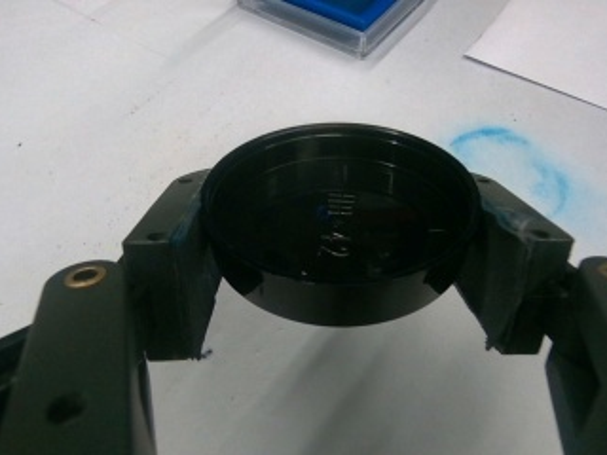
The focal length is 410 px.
**Is the surface at column 222, row 400 at a shallower depth than the black round cap at column 340, row 232?
1) Yes 2) No**
2)

**Next: depth of the surface at column 332, row 179 minus depth of the surface at column 6, row 353.
1) 0.010 metres 2) 0.005 metres 3) 0.043 metres 4) 0.020 metres**
3)

**Give me the direct distance from the black round cap at column 340, row 232 to the surface at column 332, row 179.**
0.017 metres

**What distance is the surface at column 361, row 268 from the camera at?
1) 0.092 metres 2) 0.195 metres**
1)

**I need the actual distance from the surface at column 6, row 353 to the surface at column 361, row 268, not the on-screen one.
1) 0.067 metres 2) 0.023 metres 3) 0.039 metres 4) 0.114 metres**
1)

**Who's closer to the camera, the surface at column 344, row 340 or the surface at column 129, row 270?
1) the surface at column 344, row 340 2) the surface at column 129, row 270**
2)

**The surface at column 581, row 59 — depth?
1) 0.184 metres 2) 0.123 metres**
1)

**Taking depth into account, what's the distance between the surface at column 222, row 400 and the surface at column 581, row 59?
1) 0.043 metres 2) 0.020 metres 3) 0.208 metres 4) 0.095 metres**
3)

